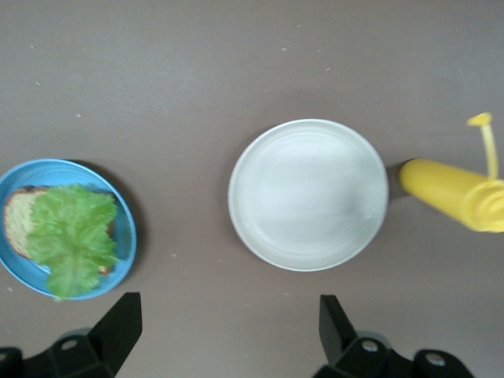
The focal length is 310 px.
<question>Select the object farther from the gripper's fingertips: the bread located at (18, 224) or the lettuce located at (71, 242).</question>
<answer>The bread.</answer>
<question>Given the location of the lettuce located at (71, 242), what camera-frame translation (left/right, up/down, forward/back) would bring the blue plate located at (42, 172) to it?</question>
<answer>Right 4.2 cm; down 9.0 cm; back 0.8 cm.</answer>
